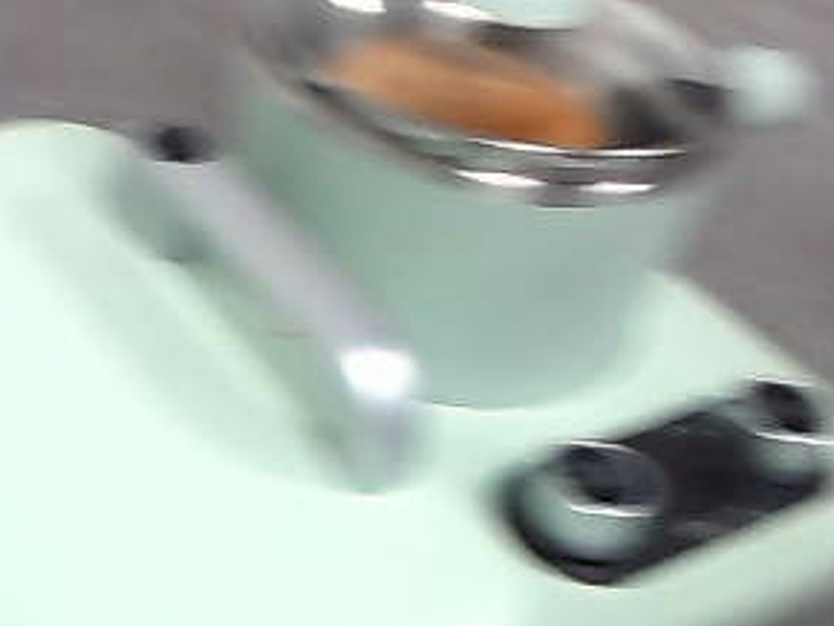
[request] How far should the jaws open to grab the knob located at (590, 503)? (in mm)
[reply] 40 mm
[request] Estimate depth: the knob located at (590, 503). (in mm)
[reply] 376 mm
